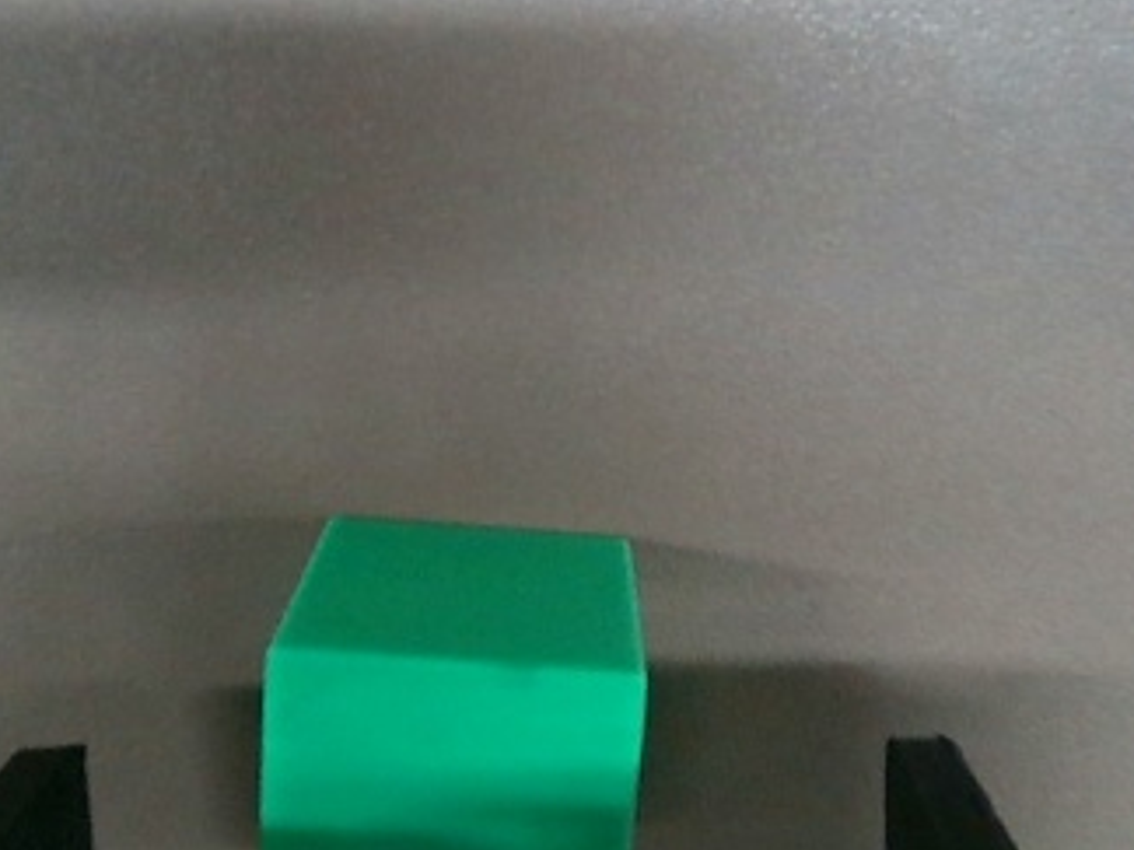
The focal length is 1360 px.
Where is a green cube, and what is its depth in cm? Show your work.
Location: (446, 806)
Edges: (262, 742), (642, 769)
Size in pixels = √((642 − 262)² + (769 − 742)²) = 381 px
True size ≈ 3.5 cm
Depth = focal length × true size / size in pixels = 1360 × 3.5 / 381 = 12.5 cm
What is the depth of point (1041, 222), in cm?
14.5
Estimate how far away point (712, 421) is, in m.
0.149
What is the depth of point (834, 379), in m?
0.149
